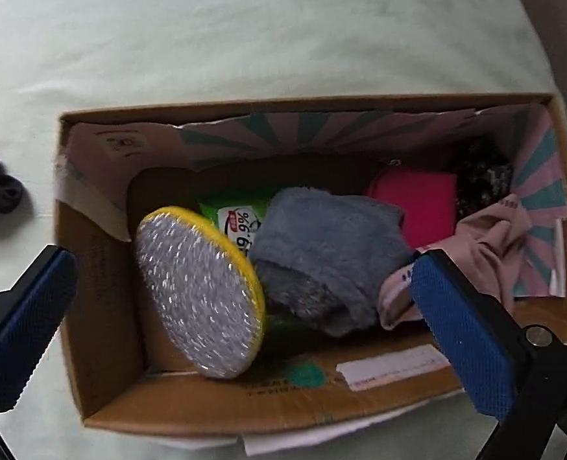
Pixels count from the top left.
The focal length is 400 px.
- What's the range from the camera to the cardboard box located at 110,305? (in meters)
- 0.224 m.
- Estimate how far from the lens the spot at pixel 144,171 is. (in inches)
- 10.2 in.
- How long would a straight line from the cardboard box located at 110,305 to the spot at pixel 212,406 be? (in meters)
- 0.086 m.
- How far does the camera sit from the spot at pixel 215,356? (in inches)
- 8.5 in.
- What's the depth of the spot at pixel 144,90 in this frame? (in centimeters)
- 29.2 cm.
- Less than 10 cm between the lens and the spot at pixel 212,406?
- Nope.
